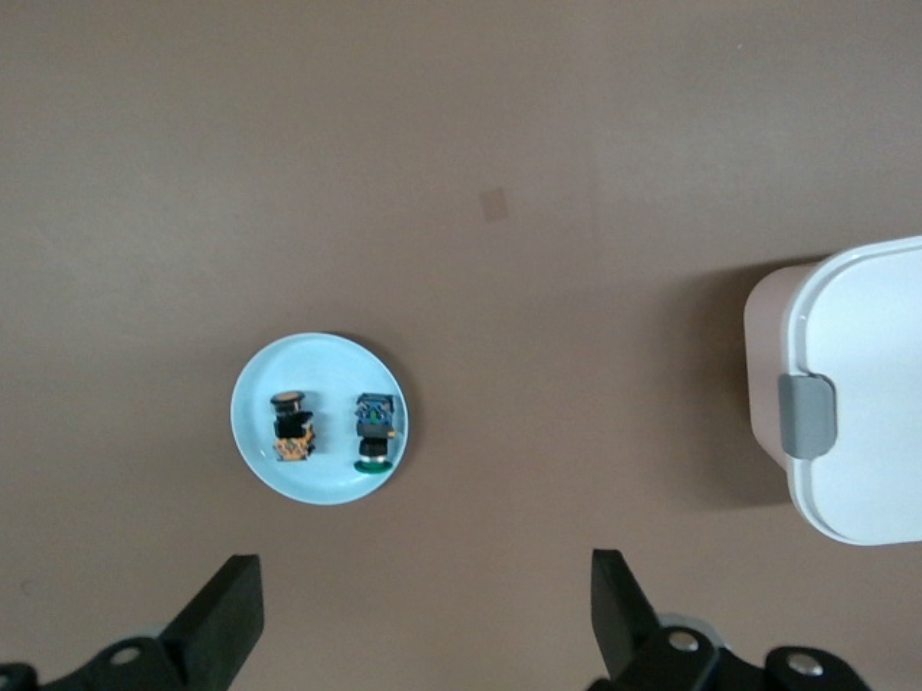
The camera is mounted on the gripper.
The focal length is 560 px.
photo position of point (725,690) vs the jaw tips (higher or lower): lower
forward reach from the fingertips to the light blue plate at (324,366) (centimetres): 41.8
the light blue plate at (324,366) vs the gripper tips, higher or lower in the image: higher
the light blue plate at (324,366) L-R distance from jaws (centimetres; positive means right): -13.6
